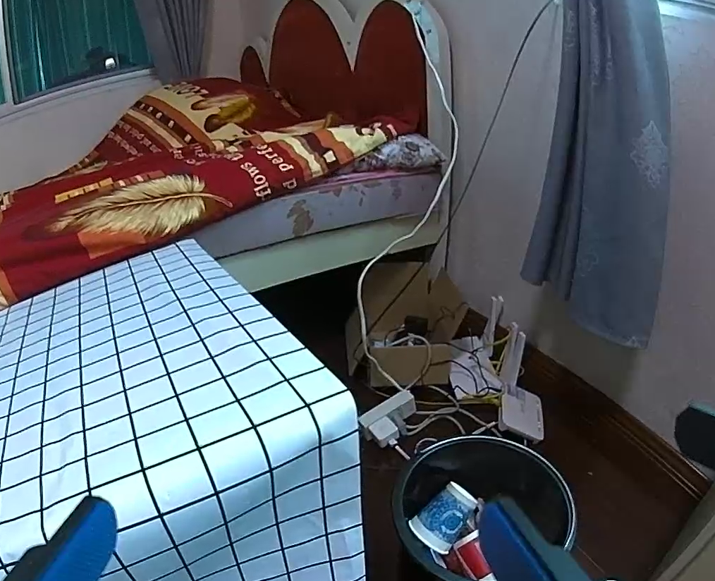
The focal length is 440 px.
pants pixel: Not in the image
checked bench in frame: Y
